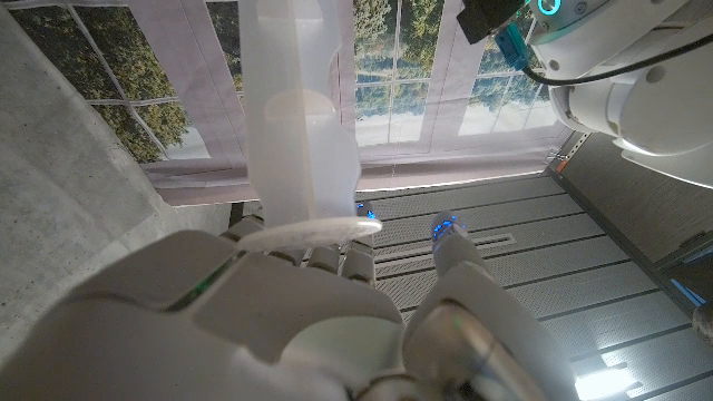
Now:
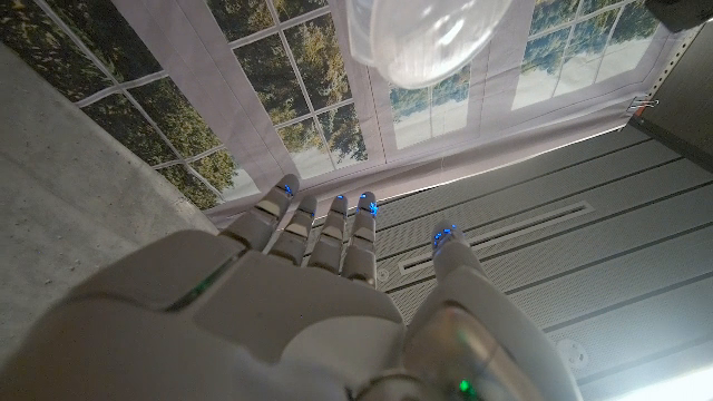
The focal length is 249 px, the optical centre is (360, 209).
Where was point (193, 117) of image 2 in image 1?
[148, 58]
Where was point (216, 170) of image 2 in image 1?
[165, 123]
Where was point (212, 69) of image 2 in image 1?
[179, 15]
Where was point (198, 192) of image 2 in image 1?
[139, 141]
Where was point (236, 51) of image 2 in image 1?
[209, 5]
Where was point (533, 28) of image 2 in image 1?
[481, 68]
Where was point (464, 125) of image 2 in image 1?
[417, 138]
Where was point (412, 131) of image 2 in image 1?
[371, 133]
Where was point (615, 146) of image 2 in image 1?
[539, 193]
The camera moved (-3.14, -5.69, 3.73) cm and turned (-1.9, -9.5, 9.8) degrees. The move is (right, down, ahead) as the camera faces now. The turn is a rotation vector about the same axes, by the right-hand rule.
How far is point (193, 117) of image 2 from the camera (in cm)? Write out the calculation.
Same point in image 1: (148, 58)
Lens distortion: small, but non-square pixels can throw off triangulation
Estimated depth ~ 62.8 cm
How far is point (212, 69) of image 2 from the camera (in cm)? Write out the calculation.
Same point in image 1: (179, 15)
Lens distortion: small, but non-square pixels can throw off triangulation
Estimated depth ~ 56.5 cm
